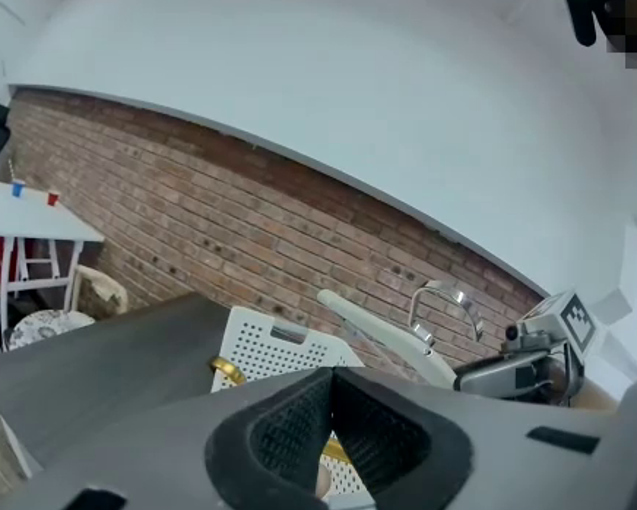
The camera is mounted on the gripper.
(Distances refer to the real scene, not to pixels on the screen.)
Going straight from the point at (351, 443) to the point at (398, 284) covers 35 inches.
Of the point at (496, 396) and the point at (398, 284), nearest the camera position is the point at (496, 396).
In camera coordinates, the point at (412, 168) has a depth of 30 inches.
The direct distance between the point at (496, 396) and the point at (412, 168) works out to 31 inches.
